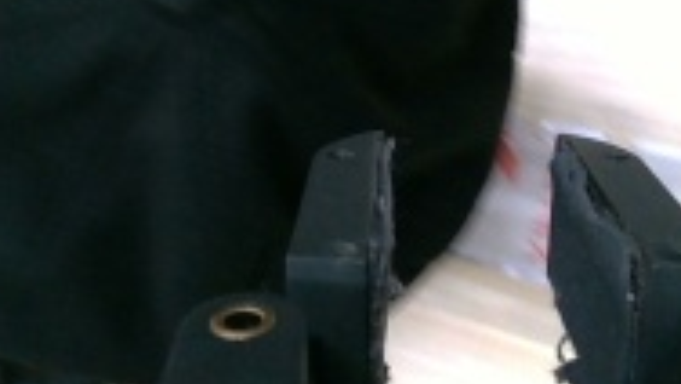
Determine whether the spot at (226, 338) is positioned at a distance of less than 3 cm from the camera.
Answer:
Nope.
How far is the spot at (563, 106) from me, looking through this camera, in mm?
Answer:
393 mm.
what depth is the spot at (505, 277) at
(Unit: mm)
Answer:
394 mm.
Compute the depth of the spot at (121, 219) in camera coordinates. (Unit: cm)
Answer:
18.6 cm.
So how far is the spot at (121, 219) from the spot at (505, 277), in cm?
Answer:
25.0 cm.
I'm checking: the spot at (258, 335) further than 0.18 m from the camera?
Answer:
Nope.
